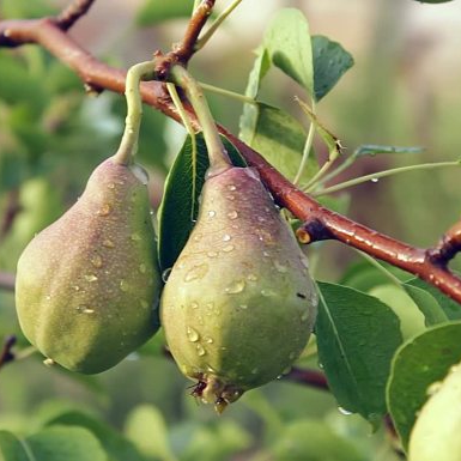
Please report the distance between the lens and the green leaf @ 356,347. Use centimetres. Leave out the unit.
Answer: 44.5
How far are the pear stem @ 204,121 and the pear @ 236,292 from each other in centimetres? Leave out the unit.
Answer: 5.5
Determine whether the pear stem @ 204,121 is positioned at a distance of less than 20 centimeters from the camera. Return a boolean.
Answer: False
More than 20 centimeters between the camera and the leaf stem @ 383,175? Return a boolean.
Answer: True
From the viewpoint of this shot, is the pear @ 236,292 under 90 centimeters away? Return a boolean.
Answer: True
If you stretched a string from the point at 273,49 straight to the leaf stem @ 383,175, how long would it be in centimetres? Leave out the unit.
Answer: 6.0
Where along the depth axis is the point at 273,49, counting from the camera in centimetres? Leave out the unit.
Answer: 48.3
